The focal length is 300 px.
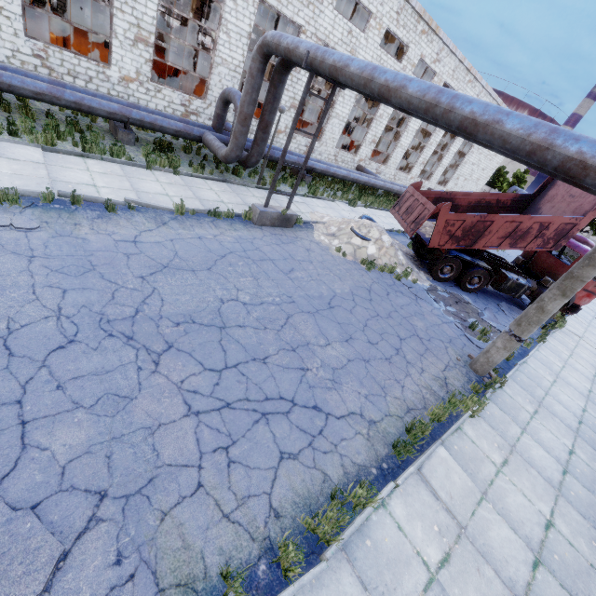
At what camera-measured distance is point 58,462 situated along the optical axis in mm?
3408

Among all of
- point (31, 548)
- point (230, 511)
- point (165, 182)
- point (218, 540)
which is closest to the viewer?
point (31, 548)

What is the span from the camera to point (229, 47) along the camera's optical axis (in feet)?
50.2

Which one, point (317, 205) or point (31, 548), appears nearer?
point (31, 548)

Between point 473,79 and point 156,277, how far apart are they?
112ft

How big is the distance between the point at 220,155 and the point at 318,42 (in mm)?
11545

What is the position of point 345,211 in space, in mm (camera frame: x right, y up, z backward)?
(2643, 4842, -16750)

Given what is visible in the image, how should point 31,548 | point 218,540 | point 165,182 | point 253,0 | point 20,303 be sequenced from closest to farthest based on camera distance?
point 31,548 → point 218,540 → point 20,303 → point 165,182 → point 253,0

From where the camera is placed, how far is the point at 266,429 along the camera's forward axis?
4.71 m

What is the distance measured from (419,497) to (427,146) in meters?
32.9

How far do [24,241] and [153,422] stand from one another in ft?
15.3

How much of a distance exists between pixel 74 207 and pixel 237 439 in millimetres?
6911

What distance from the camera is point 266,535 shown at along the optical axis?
364 centimetres

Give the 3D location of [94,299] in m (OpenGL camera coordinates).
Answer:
(-3.67, -0.03, -5.38)

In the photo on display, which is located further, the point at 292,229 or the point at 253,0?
the point at 253,0

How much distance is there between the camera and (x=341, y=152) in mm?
24016

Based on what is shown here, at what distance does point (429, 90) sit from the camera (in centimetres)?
595

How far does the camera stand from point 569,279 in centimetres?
663

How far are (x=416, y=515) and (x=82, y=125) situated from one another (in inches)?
629

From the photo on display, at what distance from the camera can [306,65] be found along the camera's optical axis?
8.45m

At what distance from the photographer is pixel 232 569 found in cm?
327

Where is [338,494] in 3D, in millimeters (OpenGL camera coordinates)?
(552, -2682, -4059)

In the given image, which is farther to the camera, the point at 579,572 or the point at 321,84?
the point at 321,84
